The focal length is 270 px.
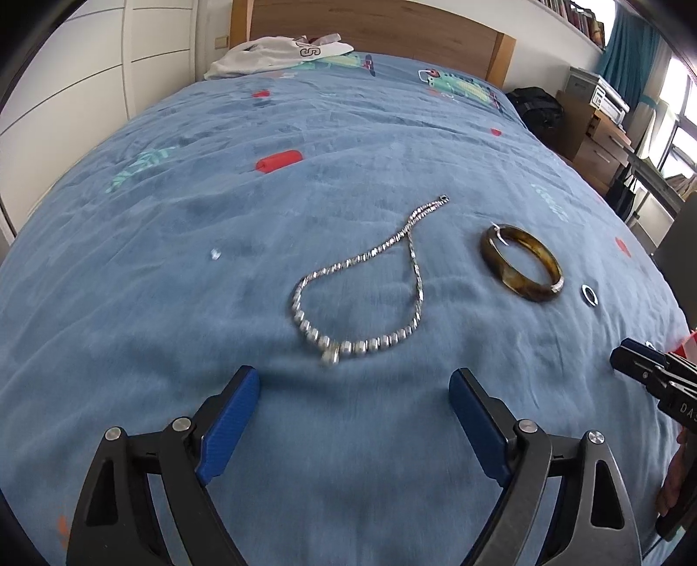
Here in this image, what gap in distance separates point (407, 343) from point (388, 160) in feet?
0.65

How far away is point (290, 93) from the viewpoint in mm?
420

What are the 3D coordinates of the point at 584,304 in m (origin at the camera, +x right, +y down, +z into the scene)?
(0.193, 0.007, 0.163)

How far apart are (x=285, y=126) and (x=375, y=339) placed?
290 mm

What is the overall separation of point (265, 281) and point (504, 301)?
0.14 metres

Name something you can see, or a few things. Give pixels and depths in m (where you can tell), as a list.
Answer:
- blue bed (174, 283): 0.124 m
- beaded silver necklace (361, 300)
- brown bangle (520, 268)

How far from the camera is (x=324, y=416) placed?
10.0cm

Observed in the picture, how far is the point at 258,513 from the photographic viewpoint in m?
0.07

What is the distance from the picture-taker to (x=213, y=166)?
203mm

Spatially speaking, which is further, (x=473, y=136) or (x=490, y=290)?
(x=473, y=136)

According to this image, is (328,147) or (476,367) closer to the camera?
(476,367)

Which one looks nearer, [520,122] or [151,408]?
[151,408]

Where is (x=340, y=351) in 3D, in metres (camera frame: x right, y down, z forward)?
(-0.006, 0.024, 0.118)

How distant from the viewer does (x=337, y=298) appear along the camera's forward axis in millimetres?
136

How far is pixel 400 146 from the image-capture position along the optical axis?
27.5cm

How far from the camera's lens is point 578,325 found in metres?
0.15

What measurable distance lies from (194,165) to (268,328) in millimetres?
204

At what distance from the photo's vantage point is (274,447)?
0.09 meters
